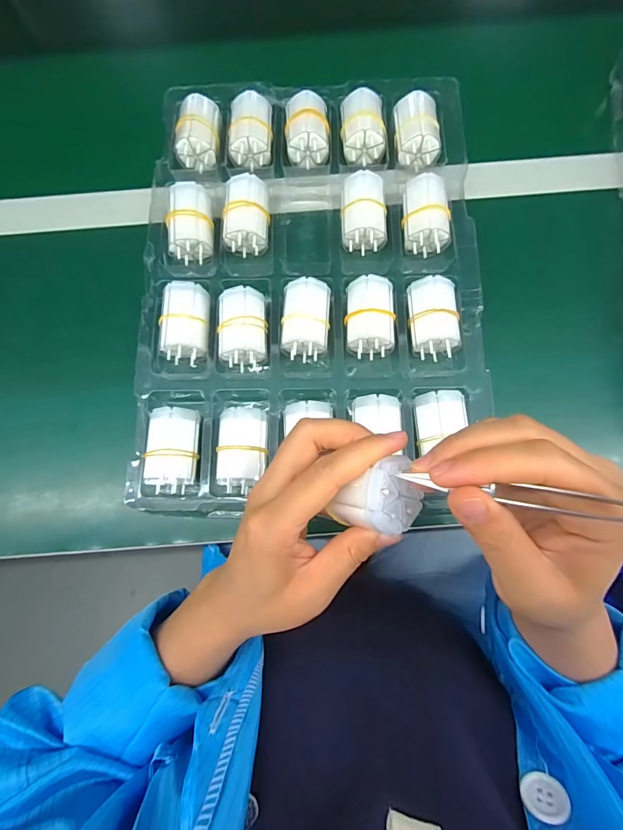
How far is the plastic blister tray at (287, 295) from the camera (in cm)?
34.5
